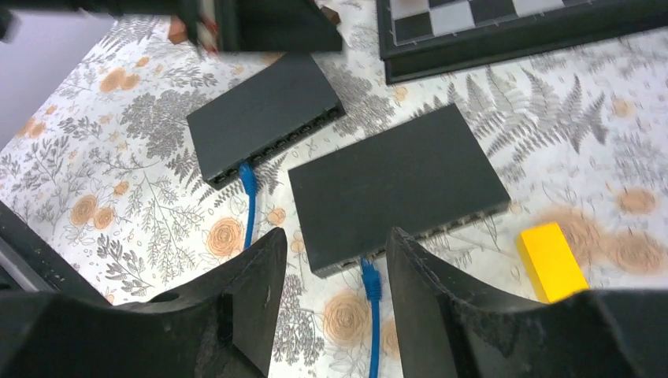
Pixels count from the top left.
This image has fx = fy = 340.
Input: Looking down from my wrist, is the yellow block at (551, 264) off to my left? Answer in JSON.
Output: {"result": false}
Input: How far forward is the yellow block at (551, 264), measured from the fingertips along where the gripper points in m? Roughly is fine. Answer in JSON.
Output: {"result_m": 0.02}
